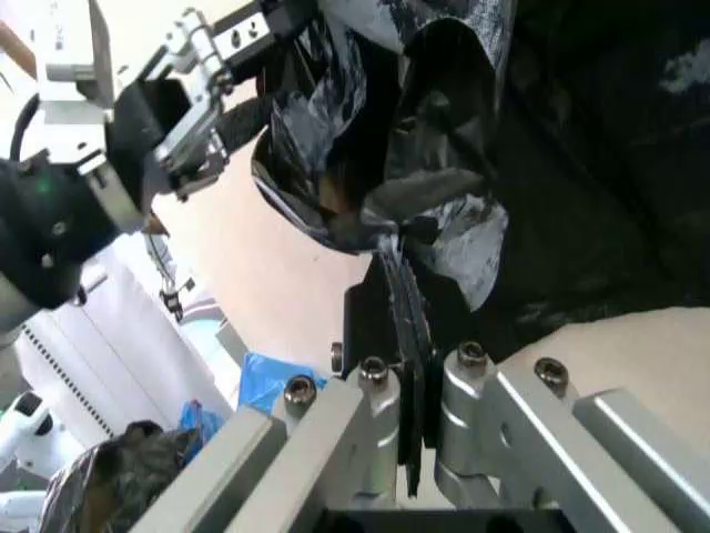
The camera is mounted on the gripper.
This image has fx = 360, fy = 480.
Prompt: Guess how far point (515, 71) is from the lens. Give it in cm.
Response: Around 26.2 cm

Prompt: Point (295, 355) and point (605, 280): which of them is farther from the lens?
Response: Point (295, 355)

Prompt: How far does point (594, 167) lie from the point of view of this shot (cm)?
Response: Around 26.6 cm

